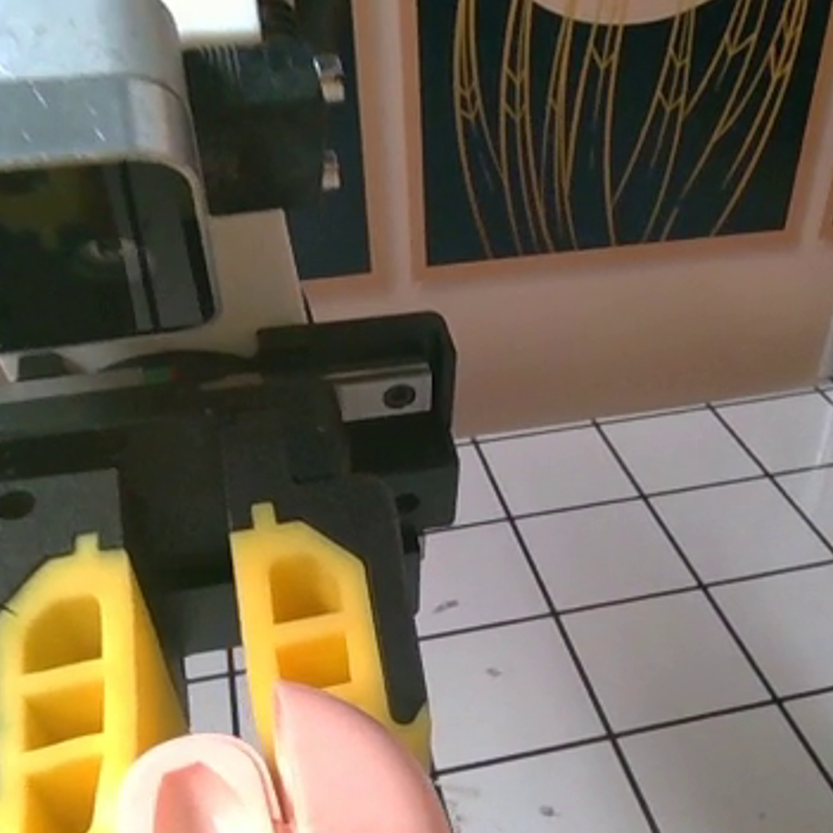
To set a sponge in the same half of the image as the white floor tile at [663, 660], should the robot put it in the left or right half?

right

When swapping the lid at [369, 829] and the white floor tile at [663, 660], which object travels toward the right of the frame: the white floor tile at [663, 660] or the lid at [369, 829]?

the lid

If a lamp at the camera lit two equally pale objects, which would get less light, the white floor tile at [663, 660] or the lid at [369, 829]?

the white floor tile

